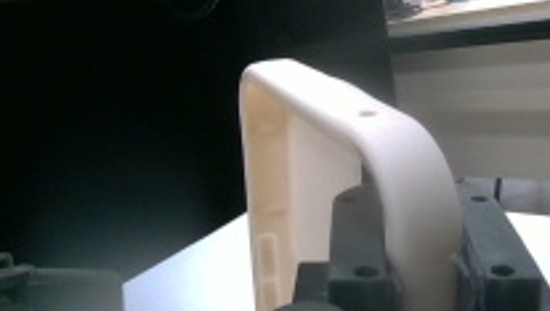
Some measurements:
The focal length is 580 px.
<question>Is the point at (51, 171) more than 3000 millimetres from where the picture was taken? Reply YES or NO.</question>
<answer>NO</answer>
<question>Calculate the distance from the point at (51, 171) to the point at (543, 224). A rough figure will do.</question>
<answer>1155 millimetres</answer>
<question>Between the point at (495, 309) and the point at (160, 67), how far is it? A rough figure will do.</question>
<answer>1542 millimetres</answer>
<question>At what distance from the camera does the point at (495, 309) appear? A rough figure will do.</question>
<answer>73 millimetres</answer>
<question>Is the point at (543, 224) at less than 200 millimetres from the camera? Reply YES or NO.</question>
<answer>NO</answer>
